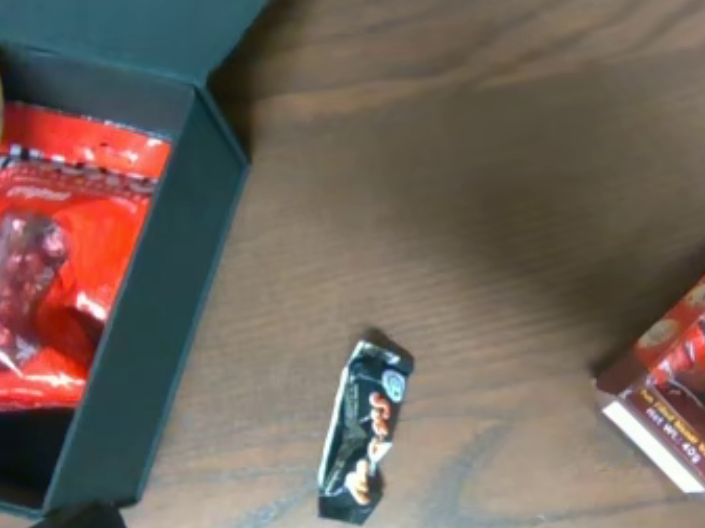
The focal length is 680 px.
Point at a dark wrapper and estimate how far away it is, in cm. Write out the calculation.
Location: (370, 399)
Edge pixels: (332, 423), (393, 438)
Span in the image = sqrt((393 - 332)^2 + (438 - 423)^2) = 63 px
Real span ≈ 3.1 cm
Distance from the camera = focal length * real span / span in the image = 680 * 3.1 / 63 = 33.5 cm
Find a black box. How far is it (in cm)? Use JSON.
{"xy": [111, 17], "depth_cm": 29.2}
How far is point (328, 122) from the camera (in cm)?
36.5
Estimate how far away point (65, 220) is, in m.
0.30
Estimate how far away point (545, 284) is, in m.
0.35
